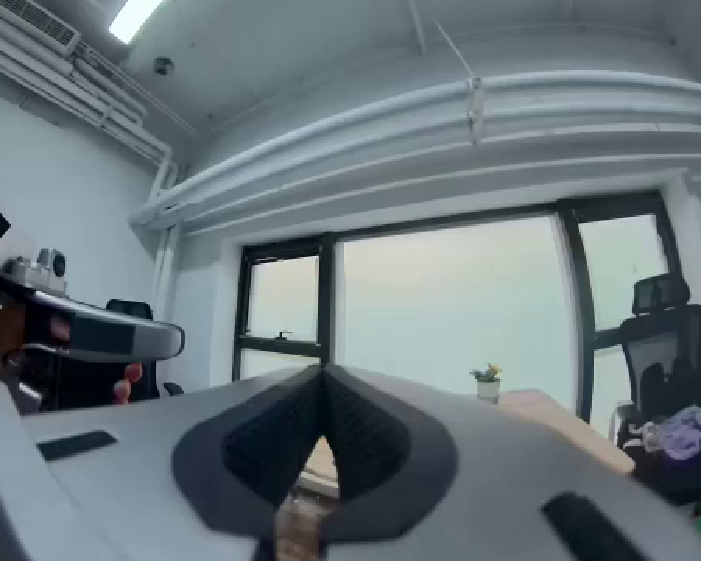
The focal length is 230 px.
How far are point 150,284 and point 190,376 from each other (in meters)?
1.147

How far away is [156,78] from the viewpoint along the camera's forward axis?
136.6cm

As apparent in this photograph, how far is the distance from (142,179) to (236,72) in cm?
160.1

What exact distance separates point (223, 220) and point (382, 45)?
7.066ft

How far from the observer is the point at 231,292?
78.38 inches

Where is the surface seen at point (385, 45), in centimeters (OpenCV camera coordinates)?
(36.2, -196.8, 143.4)

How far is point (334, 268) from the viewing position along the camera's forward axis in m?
1.799

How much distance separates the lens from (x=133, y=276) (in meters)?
1.884

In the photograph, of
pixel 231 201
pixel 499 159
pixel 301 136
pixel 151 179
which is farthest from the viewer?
pixel 151 179

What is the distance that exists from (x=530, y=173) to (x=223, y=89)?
2757 mm

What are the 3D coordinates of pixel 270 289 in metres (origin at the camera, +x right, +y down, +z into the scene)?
(-0.717, 0.087, 2.042)

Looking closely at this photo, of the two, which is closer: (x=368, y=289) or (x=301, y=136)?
(x=301, y=136)

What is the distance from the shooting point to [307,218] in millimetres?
1611

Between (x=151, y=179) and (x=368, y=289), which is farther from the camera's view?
(x=151, y=179)

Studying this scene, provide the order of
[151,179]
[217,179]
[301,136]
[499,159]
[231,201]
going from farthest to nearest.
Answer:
[151,179] → [231,201] → [217,179] → [499,159] → [301,136]

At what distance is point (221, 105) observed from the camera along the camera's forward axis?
1899 millimetres

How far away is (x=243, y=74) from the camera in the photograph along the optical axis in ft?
5.196

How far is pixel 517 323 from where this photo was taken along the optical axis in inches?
53.08

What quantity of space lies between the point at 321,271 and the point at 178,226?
164.2 cm

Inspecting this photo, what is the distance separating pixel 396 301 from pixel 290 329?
89.2 cm

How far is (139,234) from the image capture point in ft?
6.368

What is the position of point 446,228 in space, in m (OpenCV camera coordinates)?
(0.679, -0.354, 1.588)

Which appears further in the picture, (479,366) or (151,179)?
(151,179)
